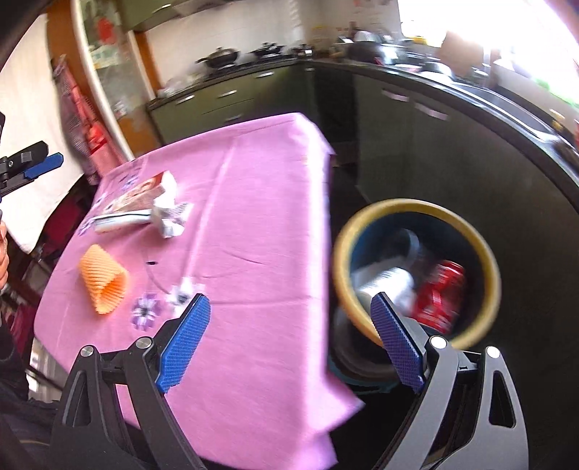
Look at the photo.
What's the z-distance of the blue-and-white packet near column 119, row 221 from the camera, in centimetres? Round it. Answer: 29
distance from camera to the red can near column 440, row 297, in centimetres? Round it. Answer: 25
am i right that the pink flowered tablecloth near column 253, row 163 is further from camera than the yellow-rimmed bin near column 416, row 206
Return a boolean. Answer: True
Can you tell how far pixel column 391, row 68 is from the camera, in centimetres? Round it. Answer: 59
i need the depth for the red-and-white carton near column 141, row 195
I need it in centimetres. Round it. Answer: 32
